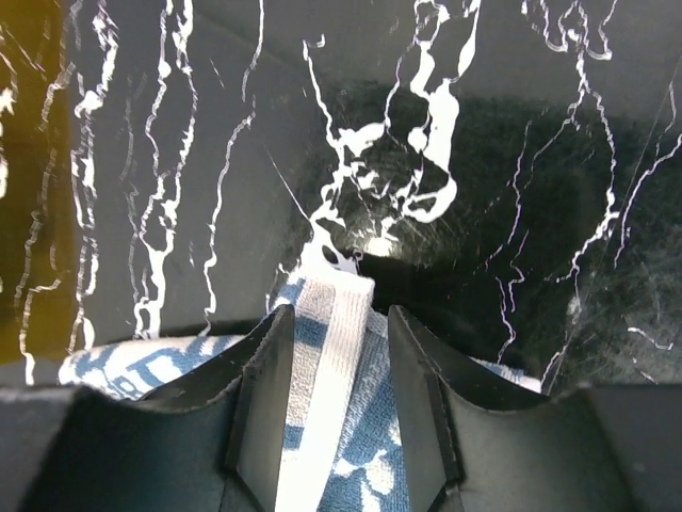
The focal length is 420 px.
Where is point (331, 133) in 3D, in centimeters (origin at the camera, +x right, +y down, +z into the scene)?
(-0.6, -5.2, 17.3)

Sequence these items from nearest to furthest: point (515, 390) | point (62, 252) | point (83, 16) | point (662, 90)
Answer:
point (515, 390) → point (662, 90) → point (83, 16) → point (62, 252)

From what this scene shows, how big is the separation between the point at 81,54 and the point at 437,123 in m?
0.20

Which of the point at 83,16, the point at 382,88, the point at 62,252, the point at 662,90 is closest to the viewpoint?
the point at 662,90

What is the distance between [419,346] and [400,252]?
69 mm

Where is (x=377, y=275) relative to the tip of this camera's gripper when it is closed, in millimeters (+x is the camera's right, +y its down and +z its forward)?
(15, -13, 23)

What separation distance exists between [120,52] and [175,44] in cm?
3.8

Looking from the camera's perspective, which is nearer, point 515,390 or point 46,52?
point 515,390

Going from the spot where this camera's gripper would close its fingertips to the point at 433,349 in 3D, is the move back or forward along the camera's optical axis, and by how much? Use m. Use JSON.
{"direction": "back", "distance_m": 0.049}

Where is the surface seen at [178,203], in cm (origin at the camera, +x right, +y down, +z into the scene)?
(-8.5, -2.9, 21.2)

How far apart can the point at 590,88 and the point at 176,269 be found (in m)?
0.20

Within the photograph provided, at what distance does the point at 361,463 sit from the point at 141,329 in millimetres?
150

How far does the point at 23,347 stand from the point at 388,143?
0.955 ft

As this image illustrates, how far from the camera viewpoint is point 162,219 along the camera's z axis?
21.8 centimetres

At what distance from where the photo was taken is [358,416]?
15.1cm

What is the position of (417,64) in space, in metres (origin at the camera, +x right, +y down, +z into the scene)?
(0.027, -0.073, 0.155)

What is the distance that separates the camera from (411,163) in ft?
0.53

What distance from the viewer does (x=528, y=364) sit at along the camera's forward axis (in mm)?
152

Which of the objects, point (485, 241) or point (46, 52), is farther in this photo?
point (46, 52)

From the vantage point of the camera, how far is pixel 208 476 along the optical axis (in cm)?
6.1

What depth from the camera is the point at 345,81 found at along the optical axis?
0.549ft

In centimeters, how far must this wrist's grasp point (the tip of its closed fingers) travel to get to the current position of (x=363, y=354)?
1.7

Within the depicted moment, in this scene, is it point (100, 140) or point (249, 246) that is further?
point (100, 140)

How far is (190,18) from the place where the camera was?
0.20m

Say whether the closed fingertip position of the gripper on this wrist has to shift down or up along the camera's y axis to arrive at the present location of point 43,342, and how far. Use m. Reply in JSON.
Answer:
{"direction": "down", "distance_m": 0.036}

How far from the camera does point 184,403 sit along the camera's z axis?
0.07 meters

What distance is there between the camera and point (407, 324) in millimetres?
120
